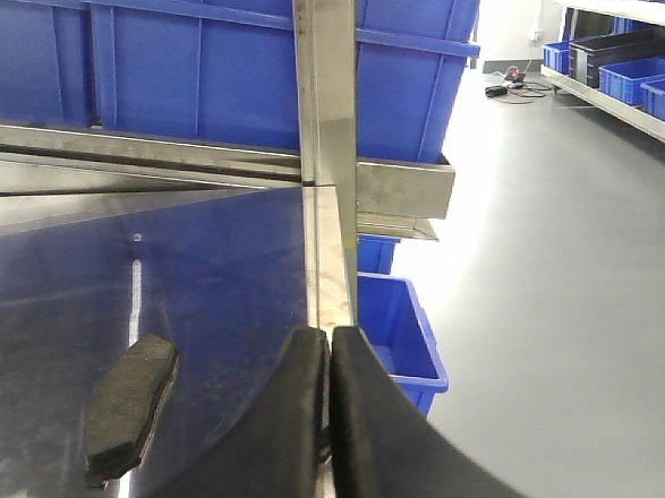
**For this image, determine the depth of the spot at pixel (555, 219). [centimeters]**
240.9 cm

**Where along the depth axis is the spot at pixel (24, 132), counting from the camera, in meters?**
0.648 m

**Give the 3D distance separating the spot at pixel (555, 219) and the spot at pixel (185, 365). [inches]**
90.7 in

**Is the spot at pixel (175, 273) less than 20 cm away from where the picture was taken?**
nope

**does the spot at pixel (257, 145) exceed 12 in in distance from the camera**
yep

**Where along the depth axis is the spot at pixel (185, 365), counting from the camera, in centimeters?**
36.7 cm

